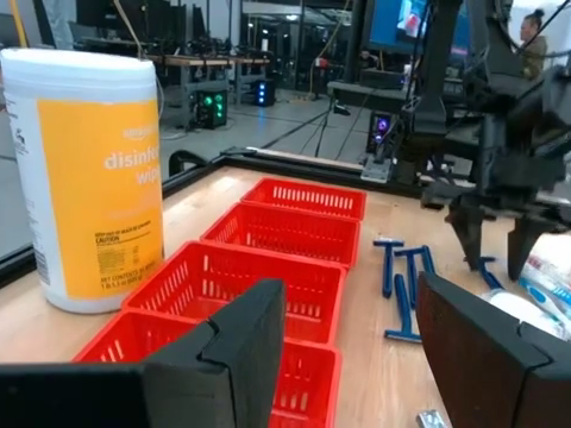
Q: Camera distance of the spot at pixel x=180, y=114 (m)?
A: 4.109 meters
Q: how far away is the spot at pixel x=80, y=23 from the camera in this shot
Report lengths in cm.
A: 368.9 centimeters
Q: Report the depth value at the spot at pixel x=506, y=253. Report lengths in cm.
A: 52.3 centimeters
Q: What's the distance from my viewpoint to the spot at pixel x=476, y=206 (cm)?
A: 42.5 centimeters
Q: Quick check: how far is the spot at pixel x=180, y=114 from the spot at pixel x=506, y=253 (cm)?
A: 400.2 centimeters
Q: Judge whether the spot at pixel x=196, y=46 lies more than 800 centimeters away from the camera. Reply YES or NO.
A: NO
